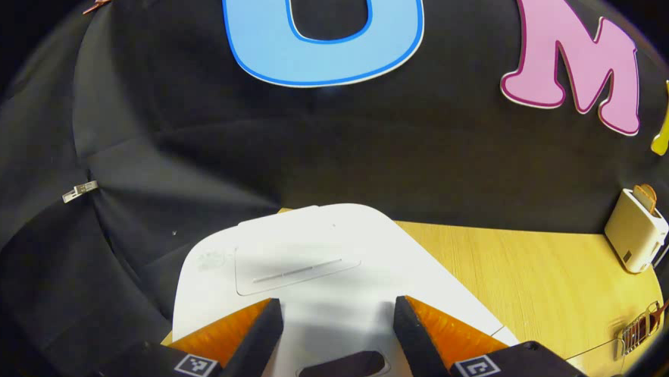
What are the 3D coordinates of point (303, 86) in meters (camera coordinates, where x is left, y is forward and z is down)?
(0.046, 0.328, -0.172)

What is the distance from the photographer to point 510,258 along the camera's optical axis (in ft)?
1.273

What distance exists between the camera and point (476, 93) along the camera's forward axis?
0.910 ft

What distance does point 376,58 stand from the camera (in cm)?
27.7

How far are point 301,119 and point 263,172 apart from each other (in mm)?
183

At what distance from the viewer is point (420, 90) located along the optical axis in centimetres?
30.2

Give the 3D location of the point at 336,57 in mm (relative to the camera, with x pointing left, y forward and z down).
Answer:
(-1, 288, -204)

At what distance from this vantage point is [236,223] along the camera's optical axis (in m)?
0.626

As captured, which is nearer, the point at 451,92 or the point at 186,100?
the point at 451,92

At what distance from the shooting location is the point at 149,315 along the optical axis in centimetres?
47.9

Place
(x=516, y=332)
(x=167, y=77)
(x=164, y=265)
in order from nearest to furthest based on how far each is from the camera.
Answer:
(x=516, y=332) → (x=167, y=77) → (x=164, y=265)

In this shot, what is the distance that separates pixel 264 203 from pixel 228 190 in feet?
0.346

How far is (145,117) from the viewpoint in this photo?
0.424 m

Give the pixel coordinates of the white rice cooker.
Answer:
(312, 259)

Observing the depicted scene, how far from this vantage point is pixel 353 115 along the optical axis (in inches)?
14.06

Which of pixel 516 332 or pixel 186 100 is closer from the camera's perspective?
pixel 516 332

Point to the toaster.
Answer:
(636, 236)

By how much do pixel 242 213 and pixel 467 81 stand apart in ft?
1.992

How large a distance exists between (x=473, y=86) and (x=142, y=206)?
764 mm
